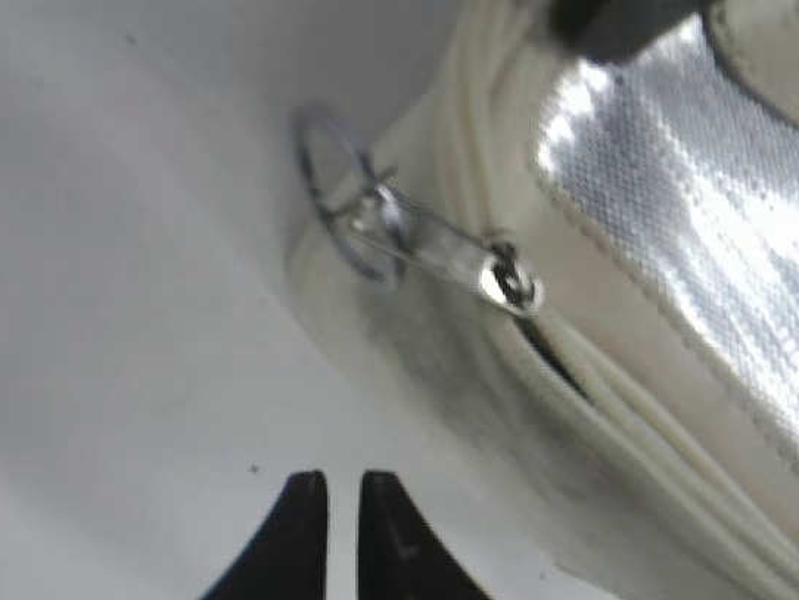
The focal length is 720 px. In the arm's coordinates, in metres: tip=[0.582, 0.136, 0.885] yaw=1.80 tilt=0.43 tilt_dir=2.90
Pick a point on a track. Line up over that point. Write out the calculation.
Track: pixel (549, 353)
Going straight down, the gripper lands at: (263, 445)
Error right in the picture ≈ 0.025 m
Error up in the picture ≈ 0.031 m
Picture right, in the arm's axes = (cos(yaw), sin(yaw)) = (cos(1.80), sin(1.80)) = (-0.227, 0.974)
Picture up, in the arm's axes = (-sin(yaw), cos(yaw)) = (-0.974, -0.227)
Move = error right × picture right + error up × picture up = 0.025 × (-0.227, 0.974) + 0.031 × (-0.974, -0.227) = (-0.036, 0.017) m
New position = tip + move = (0.582, 0.136) + (-0.036, 0.017) = (0.546, 0.153) m
Length of the move = √((-0.036)² + 0.017²) = 0.040 m
Lined up before moving (within 0.02 m)? 0.040 ≥ 0.02, so no
